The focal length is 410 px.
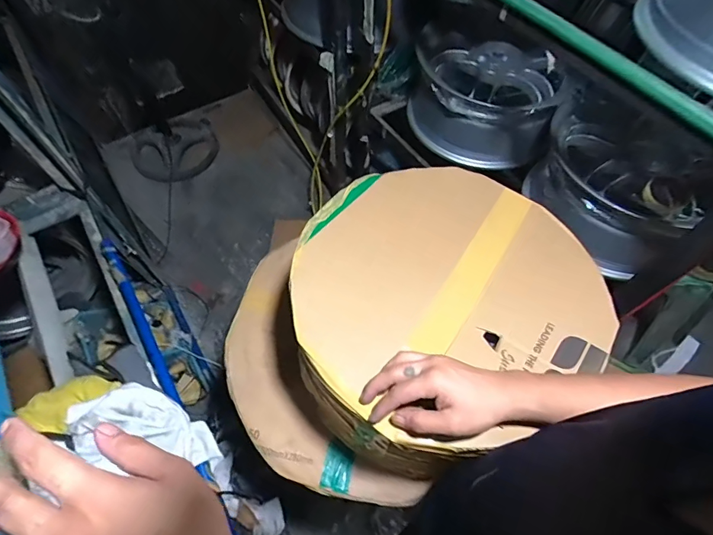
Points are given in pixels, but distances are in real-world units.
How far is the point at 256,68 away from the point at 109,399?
209.2cm

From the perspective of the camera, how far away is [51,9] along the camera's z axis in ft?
5.504

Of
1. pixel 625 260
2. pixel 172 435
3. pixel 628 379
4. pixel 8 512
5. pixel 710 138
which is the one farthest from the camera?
pixel 625 260

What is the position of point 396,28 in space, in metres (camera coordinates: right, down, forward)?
(0.128, -0.767, 1.316)

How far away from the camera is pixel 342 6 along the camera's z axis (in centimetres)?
124.5

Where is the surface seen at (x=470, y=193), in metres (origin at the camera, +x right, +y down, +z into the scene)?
(0.189, -0.122, 0.683)

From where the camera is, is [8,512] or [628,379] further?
[628,379]

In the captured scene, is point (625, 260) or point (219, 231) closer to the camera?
point (625, 260)

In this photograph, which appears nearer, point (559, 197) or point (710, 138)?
point (710, 138)

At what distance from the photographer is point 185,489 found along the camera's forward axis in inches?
10.02

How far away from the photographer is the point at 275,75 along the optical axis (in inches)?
82.31

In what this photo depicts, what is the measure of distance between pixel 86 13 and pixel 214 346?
147.0 centimetres

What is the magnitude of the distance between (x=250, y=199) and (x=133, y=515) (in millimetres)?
2002

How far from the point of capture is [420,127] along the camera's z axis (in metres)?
1.235

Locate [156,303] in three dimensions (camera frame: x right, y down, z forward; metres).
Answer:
(-0.760, 0.138, 1.563)

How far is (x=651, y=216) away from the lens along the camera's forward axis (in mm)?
849

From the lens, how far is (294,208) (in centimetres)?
201.5

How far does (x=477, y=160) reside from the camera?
1242 millimetres

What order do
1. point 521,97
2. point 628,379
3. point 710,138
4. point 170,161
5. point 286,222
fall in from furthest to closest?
1. point 170,161
2. point 286,222
3. point 521,97
4. point 710,138
5. point 628,379

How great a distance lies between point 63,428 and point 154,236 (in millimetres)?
1339

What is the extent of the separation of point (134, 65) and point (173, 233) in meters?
0.759

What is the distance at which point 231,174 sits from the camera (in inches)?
87.55

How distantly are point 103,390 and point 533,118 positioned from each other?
1.167m
